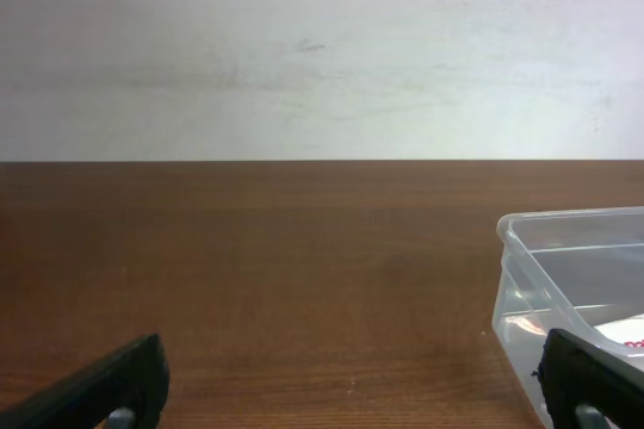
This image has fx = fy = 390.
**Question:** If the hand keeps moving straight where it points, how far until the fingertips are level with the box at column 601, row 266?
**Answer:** 22.3 centimeters

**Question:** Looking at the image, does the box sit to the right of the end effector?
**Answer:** yes

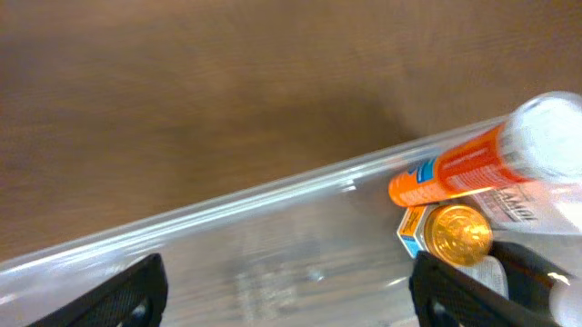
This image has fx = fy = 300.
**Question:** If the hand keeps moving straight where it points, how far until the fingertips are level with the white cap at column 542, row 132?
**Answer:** 4.3 centimeters

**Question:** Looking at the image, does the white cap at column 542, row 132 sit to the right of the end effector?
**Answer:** yes

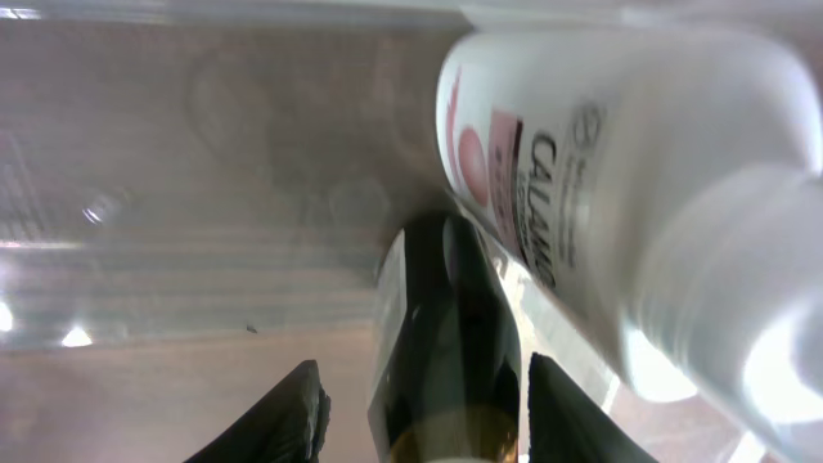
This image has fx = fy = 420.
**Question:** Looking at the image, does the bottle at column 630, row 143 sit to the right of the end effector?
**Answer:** yes

